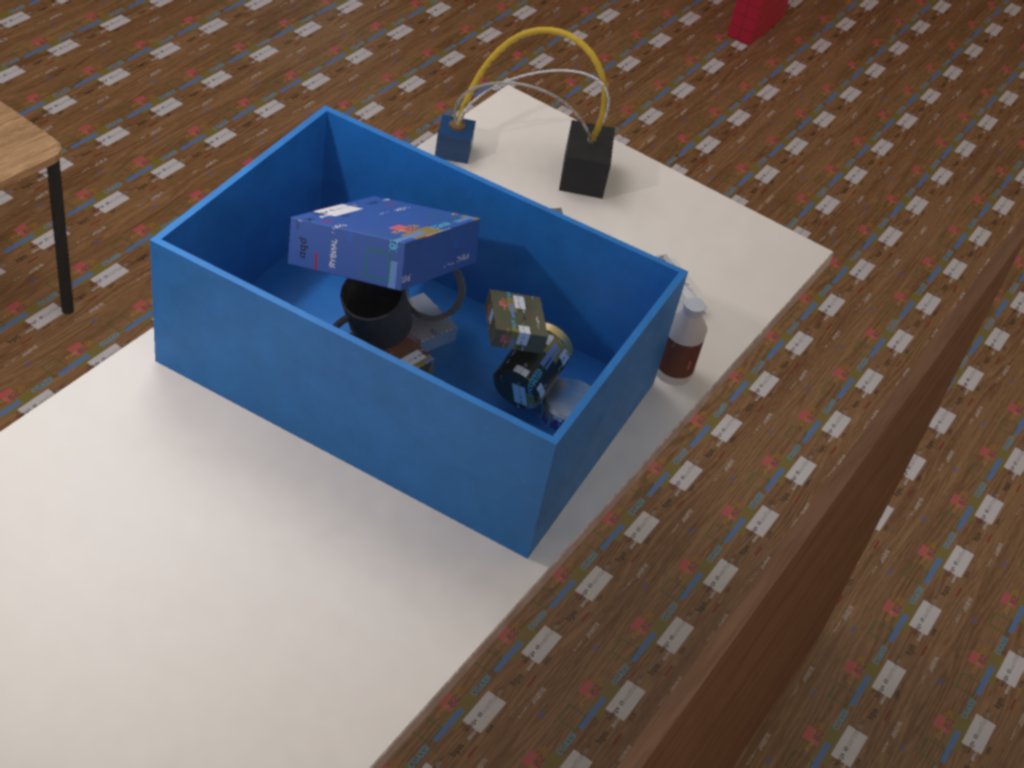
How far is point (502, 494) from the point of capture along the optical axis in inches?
69.59

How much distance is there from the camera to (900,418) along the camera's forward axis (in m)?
1.888

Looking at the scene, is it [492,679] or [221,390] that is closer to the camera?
[221,390]

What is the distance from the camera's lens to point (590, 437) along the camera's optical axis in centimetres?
183.5

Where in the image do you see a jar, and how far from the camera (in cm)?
(533, 370), 193.2 cm

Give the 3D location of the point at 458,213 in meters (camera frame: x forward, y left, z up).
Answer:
(2.067, 0.079, 0.251)

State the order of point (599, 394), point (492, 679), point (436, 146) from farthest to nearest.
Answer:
point (492, 679) → point (436, 146) → point (599, 394)

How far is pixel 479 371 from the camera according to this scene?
80.58 inches

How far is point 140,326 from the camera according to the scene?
10.660 ft

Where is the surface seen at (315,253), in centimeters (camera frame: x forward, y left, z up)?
(184.4, 25.8, 17.1)

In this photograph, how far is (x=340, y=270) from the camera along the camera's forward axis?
1.834 meters

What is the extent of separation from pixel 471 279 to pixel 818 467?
140.3 centimetres

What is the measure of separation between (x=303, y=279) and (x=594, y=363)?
45.9 cm

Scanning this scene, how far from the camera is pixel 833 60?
15.013ft

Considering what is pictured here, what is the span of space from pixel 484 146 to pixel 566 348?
1.986 feet

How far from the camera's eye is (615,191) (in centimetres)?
241.2

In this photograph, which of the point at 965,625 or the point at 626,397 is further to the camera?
the point at 965,625

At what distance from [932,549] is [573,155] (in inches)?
53.73
